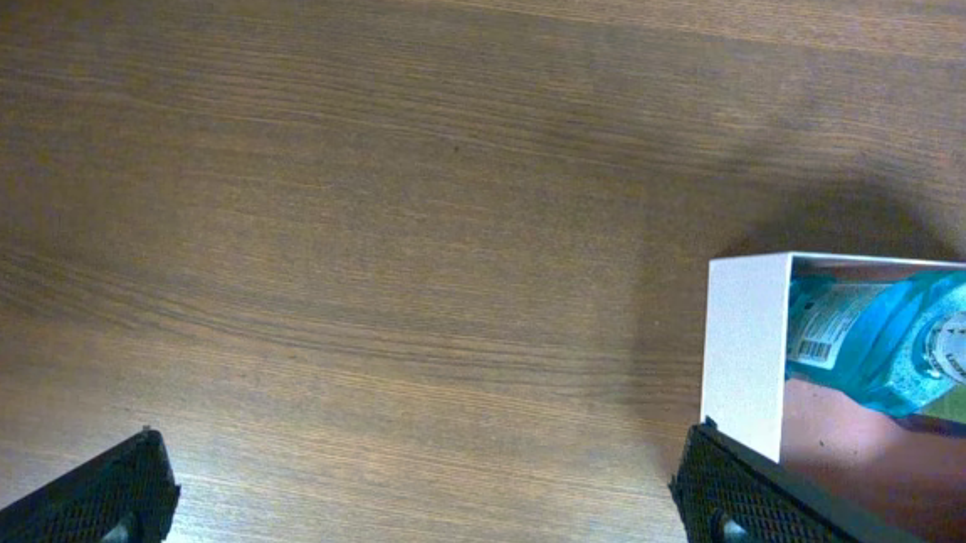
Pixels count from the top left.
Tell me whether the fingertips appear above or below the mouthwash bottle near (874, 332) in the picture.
Below.

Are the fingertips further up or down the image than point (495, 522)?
Up.

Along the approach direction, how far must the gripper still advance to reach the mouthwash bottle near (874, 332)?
16.1 cm.

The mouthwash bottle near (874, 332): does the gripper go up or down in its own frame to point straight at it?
Down.

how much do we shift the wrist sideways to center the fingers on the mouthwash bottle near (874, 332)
Right: 22.5 cm.

